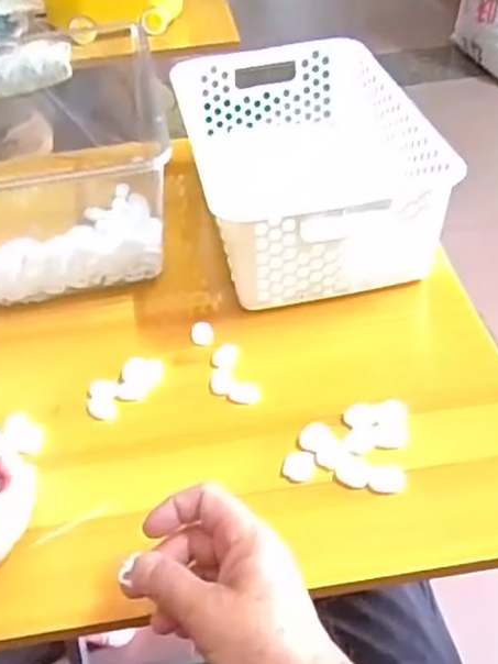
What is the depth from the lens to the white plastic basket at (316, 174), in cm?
70.5
